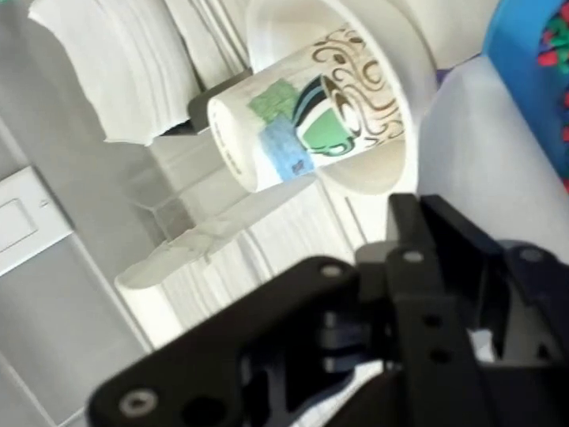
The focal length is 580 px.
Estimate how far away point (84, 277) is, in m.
0.537
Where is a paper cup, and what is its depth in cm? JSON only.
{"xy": [308, 115], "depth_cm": 31.5}
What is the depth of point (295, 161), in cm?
32.6
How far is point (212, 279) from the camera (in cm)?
49.5
